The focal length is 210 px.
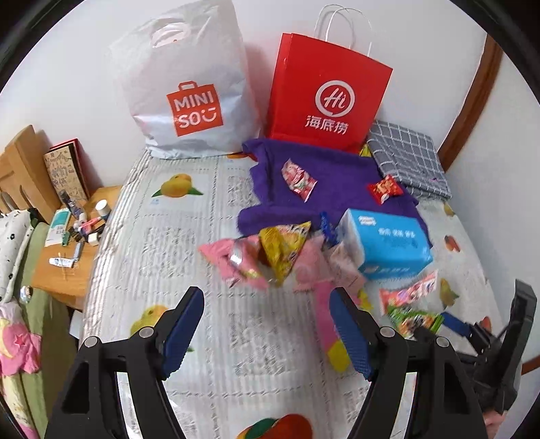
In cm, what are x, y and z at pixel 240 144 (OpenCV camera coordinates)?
(-6.0, -15.5, 40.9)

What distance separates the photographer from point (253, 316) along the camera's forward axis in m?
0.224

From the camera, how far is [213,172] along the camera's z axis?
1.236 feet

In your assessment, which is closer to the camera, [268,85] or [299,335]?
[299,335]

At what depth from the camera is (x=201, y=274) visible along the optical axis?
24.7cm

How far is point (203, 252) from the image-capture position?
0.261 m

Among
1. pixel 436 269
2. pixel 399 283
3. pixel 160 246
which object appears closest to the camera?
pixel 160 246

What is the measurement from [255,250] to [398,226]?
222mm

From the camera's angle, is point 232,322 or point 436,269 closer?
point 232,322

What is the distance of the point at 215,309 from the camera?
0.724ft

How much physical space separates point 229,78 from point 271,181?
0.197m

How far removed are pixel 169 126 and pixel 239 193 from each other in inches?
7.40

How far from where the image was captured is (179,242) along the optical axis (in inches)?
10.61

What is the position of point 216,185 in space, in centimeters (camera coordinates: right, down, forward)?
(-9.2, -5.9, 35.5)

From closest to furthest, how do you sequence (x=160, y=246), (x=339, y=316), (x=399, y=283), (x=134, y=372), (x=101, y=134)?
(x=134, y=372), (x=339, y=316), (x=160, y=246), (x=399, y=283), (x=101, y=134)

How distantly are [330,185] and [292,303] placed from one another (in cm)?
25.4

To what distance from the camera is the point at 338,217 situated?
1.018ft

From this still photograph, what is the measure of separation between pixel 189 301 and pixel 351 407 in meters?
0.234

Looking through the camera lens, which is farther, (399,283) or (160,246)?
(399,283)

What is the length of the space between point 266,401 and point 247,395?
0.071 ft

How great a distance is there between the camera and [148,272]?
23.3cm

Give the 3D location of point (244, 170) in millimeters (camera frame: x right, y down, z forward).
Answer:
(-48, -94, 392)

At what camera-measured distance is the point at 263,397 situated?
0.161 meters
